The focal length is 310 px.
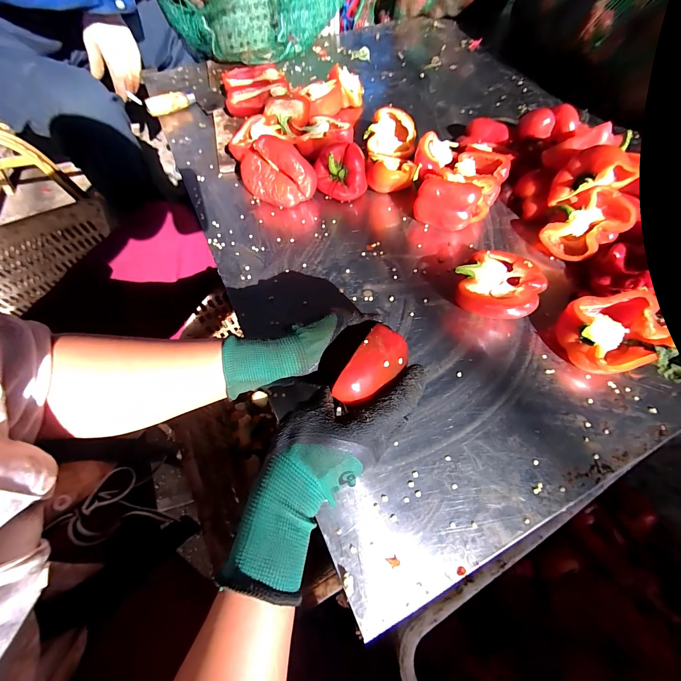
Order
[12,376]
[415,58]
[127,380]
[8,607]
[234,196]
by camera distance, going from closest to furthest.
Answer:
[8,607] < [12,376] < [127,380] < [234,196] < [415,58]

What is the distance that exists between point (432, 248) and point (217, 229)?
0.342 meters

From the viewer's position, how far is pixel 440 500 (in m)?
0.307

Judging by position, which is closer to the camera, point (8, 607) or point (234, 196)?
point (8, 607)

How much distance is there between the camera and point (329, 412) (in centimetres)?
23.6

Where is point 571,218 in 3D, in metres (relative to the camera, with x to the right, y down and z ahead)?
(0.327, -0.172, 0.437)

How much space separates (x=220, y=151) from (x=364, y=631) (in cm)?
72.5

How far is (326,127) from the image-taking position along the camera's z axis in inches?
21.84

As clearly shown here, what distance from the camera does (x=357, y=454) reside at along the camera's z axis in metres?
0.224

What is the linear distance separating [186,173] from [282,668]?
2.251 ft

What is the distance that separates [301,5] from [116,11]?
42.5 centimetres

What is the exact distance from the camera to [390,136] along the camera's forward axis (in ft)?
1.827

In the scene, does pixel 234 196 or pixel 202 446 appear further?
pixel 234 196

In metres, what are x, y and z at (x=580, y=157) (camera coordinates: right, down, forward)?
(0.329, -0.251, 0.424)

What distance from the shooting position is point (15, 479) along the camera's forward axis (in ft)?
0.611

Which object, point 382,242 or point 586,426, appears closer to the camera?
point 586,426

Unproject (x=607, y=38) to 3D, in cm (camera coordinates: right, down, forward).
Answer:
(51.4, -58.2, 59.6)

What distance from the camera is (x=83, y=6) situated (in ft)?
1.856

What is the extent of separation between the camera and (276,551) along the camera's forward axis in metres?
0.200

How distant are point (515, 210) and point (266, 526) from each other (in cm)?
56.6

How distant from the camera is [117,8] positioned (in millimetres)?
594

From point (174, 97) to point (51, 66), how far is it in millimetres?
208

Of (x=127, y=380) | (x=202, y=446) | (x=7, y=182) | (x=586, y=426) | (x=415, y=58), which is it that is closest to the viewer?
(x=127, y=380)
